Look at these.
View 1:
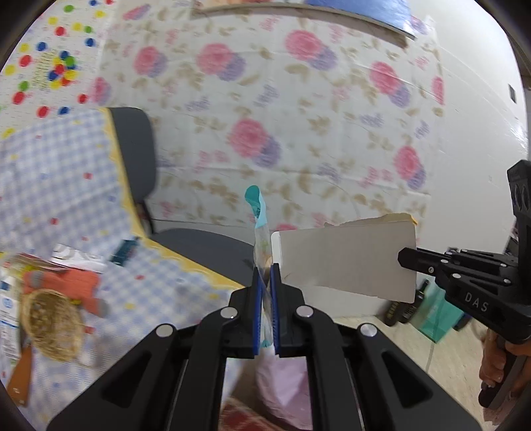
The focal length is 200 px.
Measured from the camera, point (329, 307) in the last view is 77.7 cm away.
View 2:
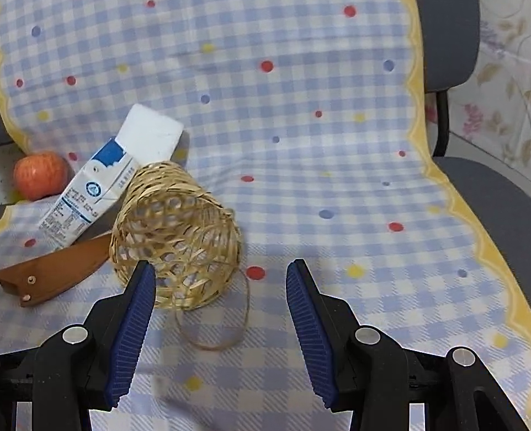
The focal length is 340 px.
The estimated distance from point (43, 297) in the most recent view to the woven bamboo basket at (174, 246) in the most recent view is 13.0 cm.
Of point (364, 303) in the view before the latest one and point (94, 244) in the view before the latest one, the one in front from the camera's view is point (94, 244) in the view before the latest one.
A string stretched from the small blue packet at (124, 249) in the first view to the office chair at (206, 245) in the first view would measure 18.8 cm.
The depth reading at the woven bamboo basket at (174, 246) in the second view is 29.8 cm.
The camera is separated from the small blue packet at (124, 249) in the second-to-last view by 36.8 cm.
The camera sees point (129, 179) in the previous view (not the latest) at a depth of 41.7 cm.
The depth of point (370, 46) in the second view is 37.6 cm.
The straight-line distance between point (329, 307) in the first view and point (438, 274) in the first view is 74.2 cm.
